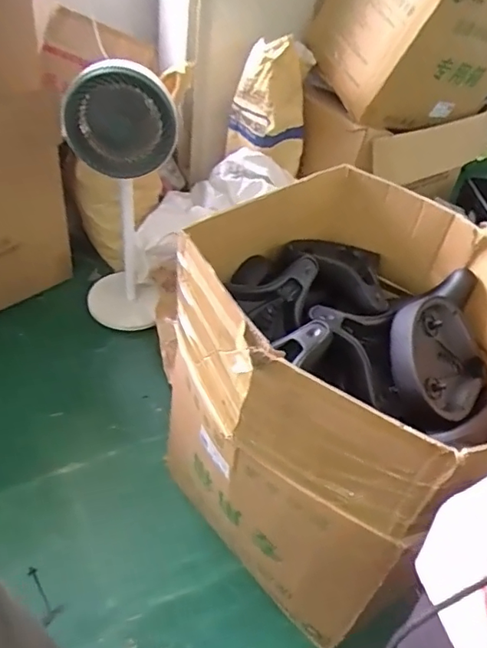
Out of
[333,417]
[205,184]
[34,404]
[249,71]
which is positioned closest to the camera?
[333,417]

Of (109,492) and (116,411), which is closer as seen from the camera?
(109,492)

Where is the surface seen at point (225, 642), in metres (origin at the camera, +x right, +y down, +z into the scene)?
(-0.039, 0.698, 1.172)

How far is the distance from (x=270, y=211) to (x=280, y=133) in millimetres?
929

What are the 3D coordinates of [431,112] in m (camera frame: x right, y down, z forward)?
(0.680, -0.767, 1.929)

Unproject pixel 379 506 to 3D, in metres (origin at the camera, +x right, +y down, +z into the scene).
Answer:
(0.198, 0.267, 0.780)

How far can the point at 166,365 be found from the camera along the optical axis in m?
1.611

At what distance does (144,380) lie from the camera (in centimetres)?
160.7

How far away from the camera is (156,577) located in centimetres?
123.0

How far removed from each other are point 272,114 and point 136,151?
0.609m

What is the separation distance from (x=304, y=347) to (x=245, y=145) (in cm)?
117.9

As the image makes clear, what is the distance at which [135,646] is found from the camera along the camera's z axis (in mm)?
1137

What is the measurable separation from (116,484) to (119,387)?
31.8 centimetres

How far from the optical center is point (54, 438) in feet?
4.750

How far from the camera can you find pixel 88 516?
131.6 centimetres

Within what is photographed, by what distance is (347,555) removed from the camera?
89.0 centimetres

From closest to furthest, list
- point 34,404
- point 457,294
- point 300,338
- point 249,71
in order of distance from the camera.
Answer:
point 300,338 < point 457,294 < point 34,404 < point 249,71

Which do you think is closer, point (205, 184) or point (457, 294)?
point (457, 294)

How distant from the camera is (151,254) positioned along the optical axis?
1.756 meters

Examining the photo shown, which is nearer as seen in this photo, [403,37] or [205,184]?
[403,37]

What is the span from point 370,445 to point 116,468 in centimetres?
87.0

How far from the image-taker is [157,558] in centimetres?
125.7

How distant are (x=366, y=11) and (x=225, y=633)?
5.844 feet
